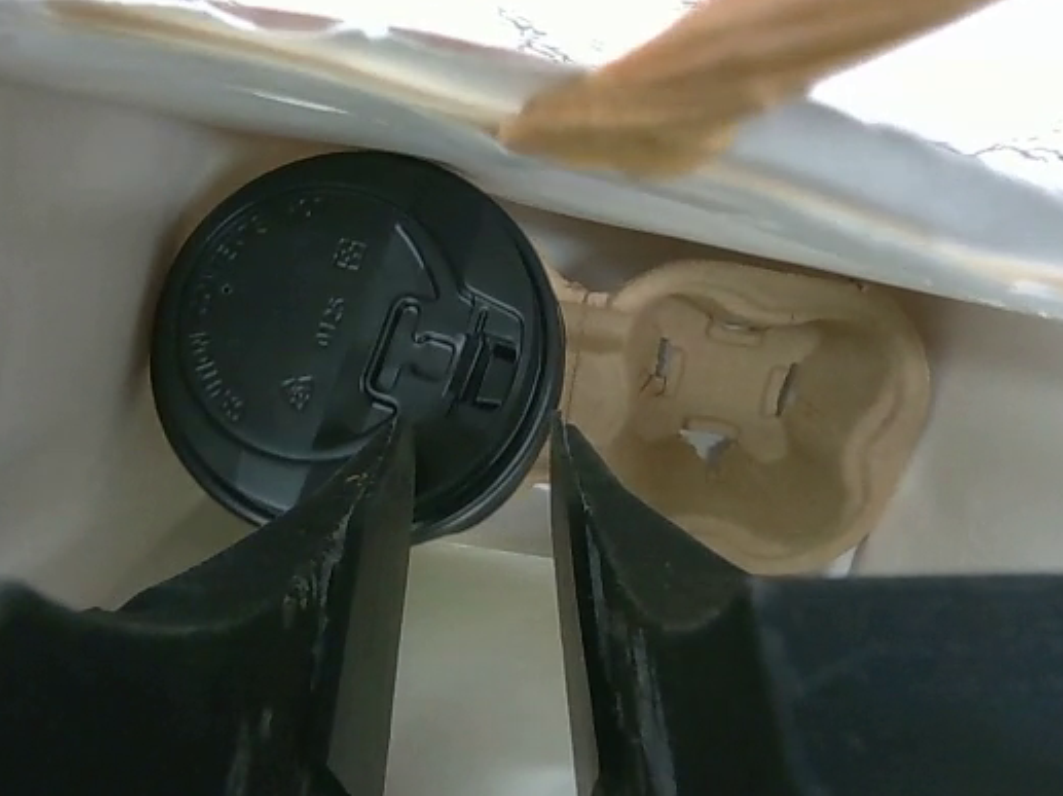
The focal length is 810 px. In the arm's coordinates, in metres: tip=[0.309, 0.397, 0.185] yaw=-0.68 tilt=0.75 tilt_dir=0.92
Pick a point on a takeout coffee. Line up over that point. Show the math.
Takeout coffee: pixel (323, 336)
Where the gripper would land: (486, 423)
Offset right in the picture ≈ -0.034 m
Offset up in the picture ≈ 0.017 m
Picture right, in the arm's axes = (cos(yaw), sin(yaw)) = (cos(-0.68), sin(-0.68)) = (0.778, -0.629)
Picture up, in the arm's axes = (-sin(yaw), cos(yaw)) = (0.629, 0.778)
Move = offset right × picture right + offset up × picture up = -0.034 × (0.778, -0.629) + 0.017 × (0.629, 0.778) = (-0.016, 0.035) m
Target = tip + move = (0.309, 0.397) + (-0.016, 0.035) = (0.293, 0.432) m
Length of the move = √((-0.016)² + 0.035²) = 0.038 m
Lined up before moving (within 0.02 m)? 0.038 ≥ 0.02, so no
